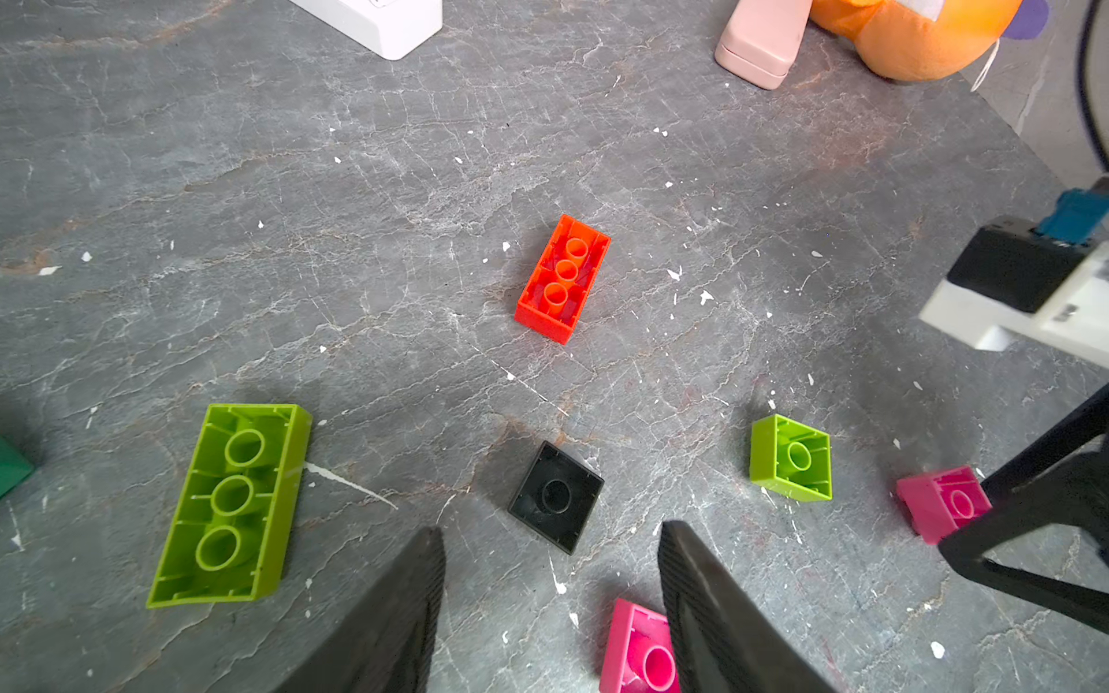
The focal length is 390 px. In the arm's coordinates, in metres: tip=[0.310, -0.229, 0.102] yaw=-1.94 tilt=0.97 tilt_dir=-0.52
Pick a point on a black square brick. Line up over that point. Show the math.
Black square brick: pixel (555, 497)
Where the gripper would land: (511, 550)
Offset right in the image ≈ 0.016 m
Offset up in the image ≈ 0.019 m
Image right, in the arm's axes = (cos(yaw), sin(yaw)) = (cos(-1.94), sin(-1.94)) = (-0.361, -0.933)
Image up, in the arm's axes = (-sin(yaw), cos(yaw)) = (0.933, -0.361)
Move = offset right * image right + offset up * image up = 0.016 * (-0.361, -0.933) + 0.019 * (0.933, -0.361) = (0.012, -0.022) m
Goal = tip + move = (0.310, -0.229) + (0.012, -0.022) = (0.322, -0.251) m
Distance to move = sqrt(0.012^2 + (-0.022)^2) = 0.025 m
Lined up before moving (within 0.02 m)? 0.025 >= 0.02, so no
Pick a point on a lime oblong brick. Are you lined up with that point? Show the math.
Lime oblong brick: pixel (231, 503)
Where the gripper would land: (511, 550)
Offset right in the image ≈ -0.110 m
Offset up in the image ≈ 0.014 m
Image right, in the arm's axes = (cos(yaw), sin(yaw)) = (cos(-1.94), sin(-1.94)) = (-0.361, -0.933)
Image up, in the arm's axes = (-sin(yaw), cos(yaw)) = (0.933, -0.361)
Move = offset right * image right + offset up * image up = -0.110 * (-0.361, -0.933) + 0.014 * (0.933, -0.361) = (0.053, 0.098) m
Goal = tip + move = (0.310, -0.229) + (0.053, 0.098) = (0.363, -0.131) m
Distance to move = sqrt(0.053^2 + 0.098^2) = 0.111 m
Lined up (within 0.02 m)? 0.111 >= 0.02, so no
